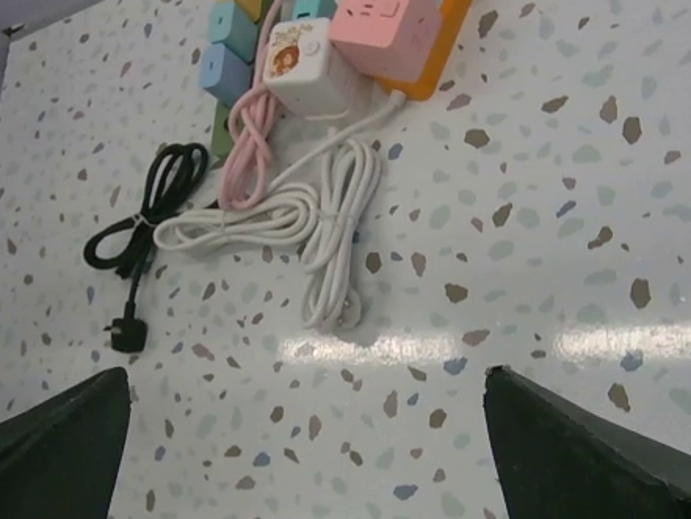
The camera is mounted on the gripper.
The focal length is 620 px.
I need to move sideways to line up with the pink socket cube located at 387,18, and the move is 6 centimetres right.
To be level with the pink socket cube located at 387,18, the gripper must still advance 37 centimetres.
